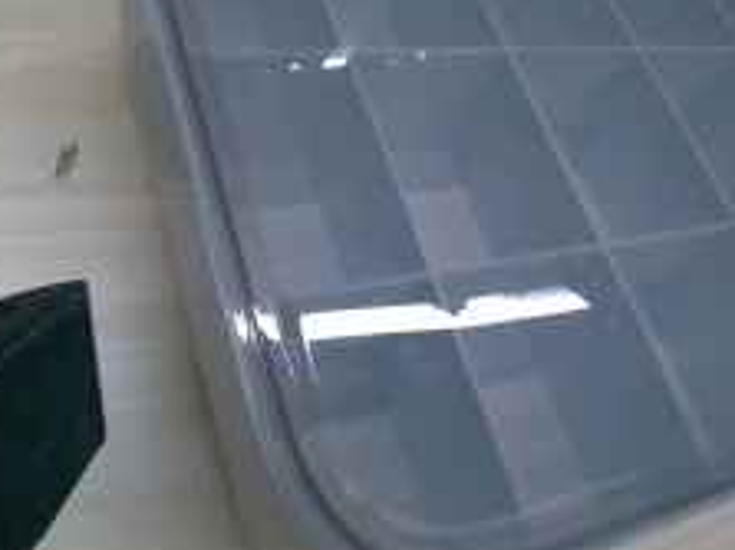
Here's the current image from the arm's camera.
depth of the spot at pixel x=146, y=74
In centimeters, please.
21 cm.

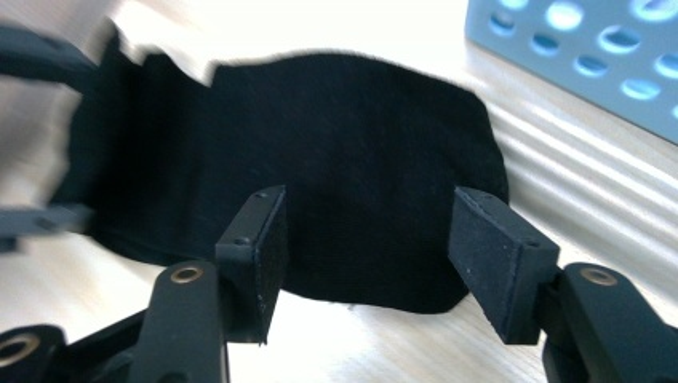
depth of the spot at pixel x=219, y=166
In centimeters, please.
13 cm.

